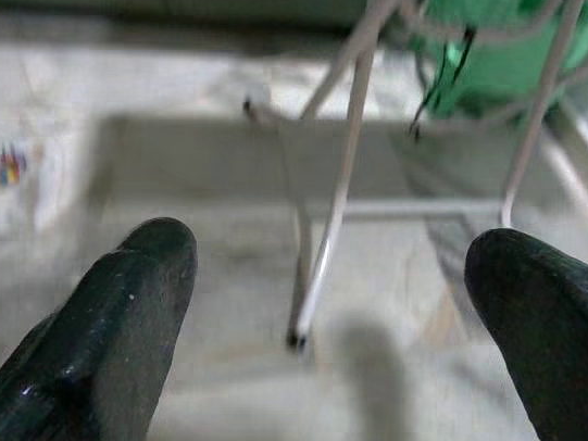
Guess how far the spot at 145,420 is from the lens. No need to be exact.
Approximately 0.08 m.
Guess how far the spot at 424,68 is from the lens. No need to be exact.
Approximately 1.24 m.
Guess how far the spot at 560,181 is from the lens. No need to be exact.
Approximately 1.09 m.
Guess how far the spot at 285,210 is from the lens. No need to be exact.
Approximately 0.89 m.
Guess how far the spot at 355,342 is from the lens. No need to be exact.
Approximately 0.77 m.
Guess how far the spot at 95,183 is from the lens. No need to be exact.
Approximately 0.86 m.
